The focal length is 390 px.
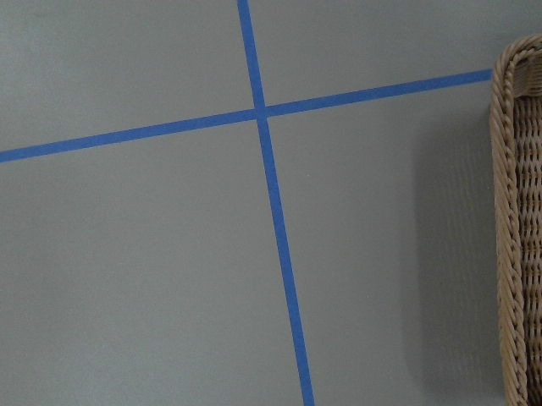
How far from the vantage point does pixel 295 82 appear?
1.183ft

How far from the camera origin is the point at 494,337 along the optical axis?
361 mm

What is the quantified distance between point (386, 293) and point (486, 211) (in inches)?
4.68

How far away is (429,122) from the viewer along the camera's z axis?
0.359 m

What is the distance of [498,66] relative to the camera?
29.3 centimetres

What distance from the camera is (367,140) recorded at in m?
0.360

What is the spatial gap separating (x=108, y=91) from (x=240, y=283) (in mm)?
215

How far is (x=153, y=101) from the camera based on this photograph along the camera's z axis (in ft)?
1.189

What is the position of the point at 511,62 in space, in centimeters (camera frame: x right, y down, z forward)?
(17.9, -10.6, 29.1)

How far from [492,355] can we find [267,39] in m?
0.358

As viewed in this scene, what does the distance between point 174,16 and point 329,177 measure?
8.09 inches

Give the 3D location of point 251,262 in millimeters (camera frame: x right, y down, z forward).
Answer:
(-18, 54, 364)

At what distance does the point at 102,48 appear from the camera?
0.362m

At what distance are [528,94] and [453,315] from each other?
0.209 meters

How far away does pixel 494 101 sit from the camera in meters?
0.294

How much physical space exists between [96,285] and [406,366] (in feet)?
0.976

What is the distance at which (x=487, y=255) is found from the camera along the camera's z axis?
14.17 inches

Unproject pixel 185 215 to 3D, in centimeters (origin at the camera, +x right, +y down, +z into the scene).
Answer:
(-8.0, 1.0, 36.4)
